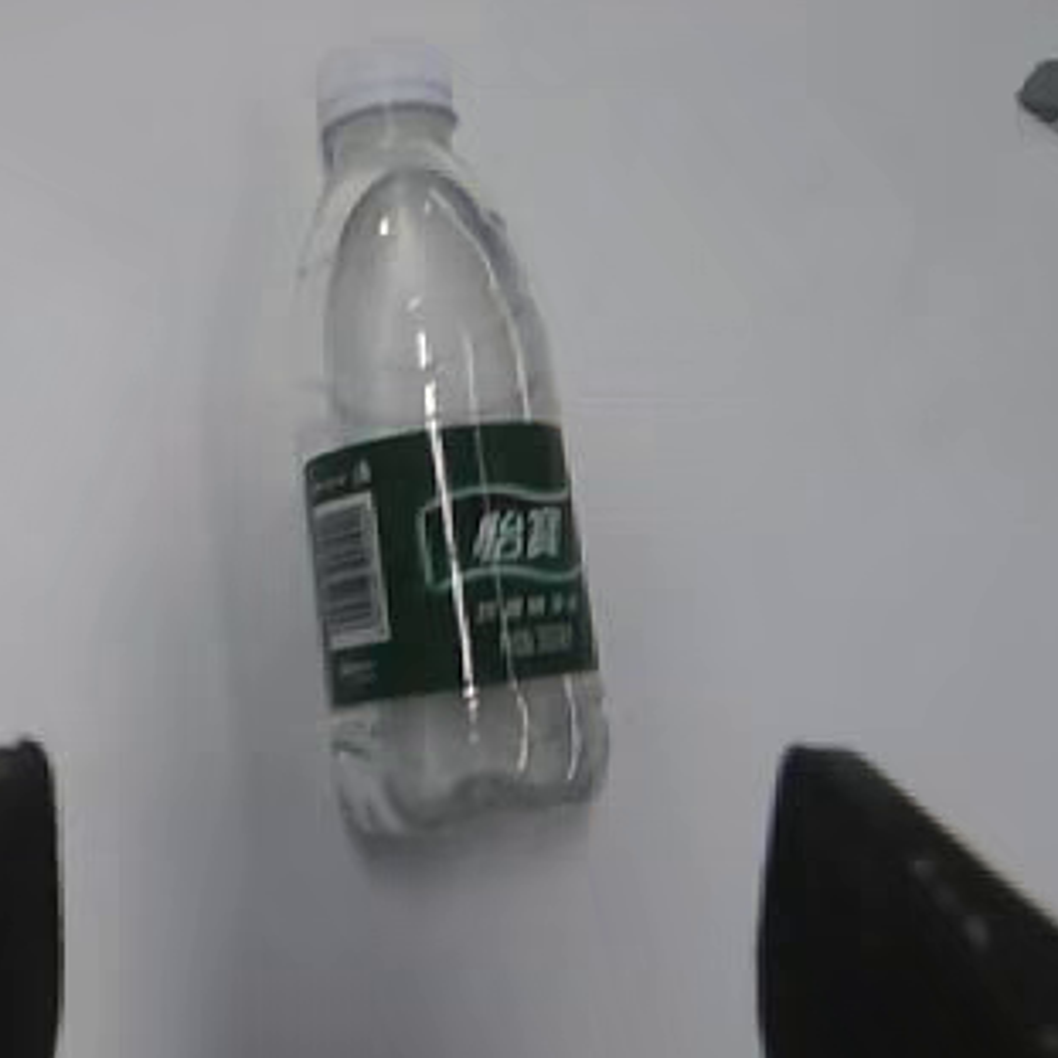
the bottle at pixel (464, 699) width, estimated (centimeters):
5.4
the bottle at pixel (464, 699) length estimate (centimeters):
17.2
